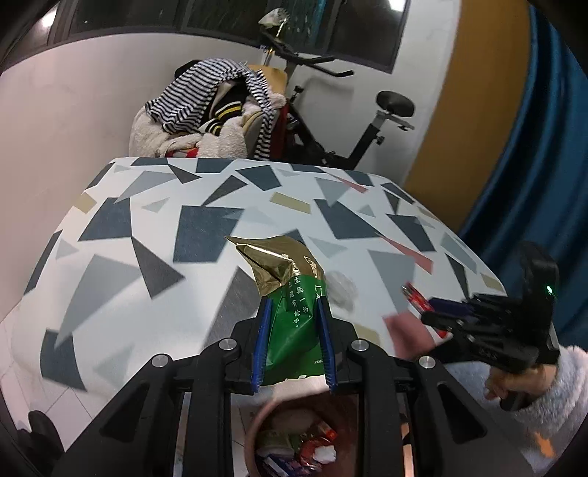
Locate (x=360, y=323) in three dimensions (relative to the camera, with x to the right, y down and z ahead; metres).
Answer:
(0.087, 0.102, 0.269)

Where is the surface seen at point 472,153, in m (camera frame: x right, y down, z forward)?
(0.636, -0.320, 0.558)

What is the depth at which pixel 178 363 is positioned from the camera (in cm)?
6.8

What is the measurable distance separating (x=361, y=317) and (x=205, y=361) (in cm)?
25.0

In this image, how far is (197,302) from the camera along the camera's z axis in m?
0.24

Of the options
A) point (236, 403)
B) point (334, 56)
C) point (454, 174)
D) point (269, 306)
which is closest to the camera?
point (269, 306)

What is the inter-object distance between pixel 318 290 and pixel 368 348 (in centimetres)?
5.2

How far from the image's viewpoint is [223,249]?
0.32 metres

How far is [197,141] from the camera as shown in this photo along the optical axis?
0.75 m

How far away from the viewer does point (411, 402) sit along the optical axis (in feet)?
0.18

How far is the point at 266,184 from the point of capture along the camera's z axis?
0.51 meters

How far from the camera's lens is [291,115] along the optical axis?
113.6cm

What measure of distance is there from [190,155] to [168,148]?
11.6 cm

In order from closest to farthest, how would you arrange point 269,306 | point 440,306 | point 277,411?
point 269,306
point 440,306
point 277,411

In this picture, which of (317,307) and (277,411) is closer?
(317,307)

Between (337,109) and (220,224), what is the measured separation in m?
1.27

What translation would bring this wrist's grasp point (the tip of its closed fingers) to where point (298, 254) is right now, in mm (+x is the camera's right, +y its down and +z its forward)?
(4, -28, 6)

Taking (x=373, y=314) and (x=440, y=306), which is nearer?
(x=440, y=306)

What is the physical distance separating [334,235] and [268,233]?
121 millimetres

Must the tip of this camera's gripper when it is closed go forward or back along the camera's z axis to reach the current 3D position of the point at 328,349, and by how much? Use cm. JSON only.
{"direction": "back", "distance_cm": 5.3}

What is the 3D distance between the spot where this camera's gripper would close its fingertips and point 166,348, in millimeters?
163

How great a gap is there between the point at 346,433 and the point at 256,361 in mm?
549

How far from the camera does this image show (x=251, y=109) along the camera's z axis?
703 mm

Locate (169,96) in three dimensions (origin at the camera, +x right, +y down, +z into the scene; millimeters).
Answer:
(-509, -613, 686)

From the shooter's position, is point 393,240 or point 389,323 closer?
point 389,323

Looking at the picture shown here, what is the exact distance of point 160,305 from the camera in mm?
226

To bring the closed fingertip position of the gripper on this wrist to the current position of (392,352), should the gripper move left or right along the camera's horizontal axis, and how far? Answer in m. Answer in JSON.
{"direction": "right", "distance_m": 0.127}
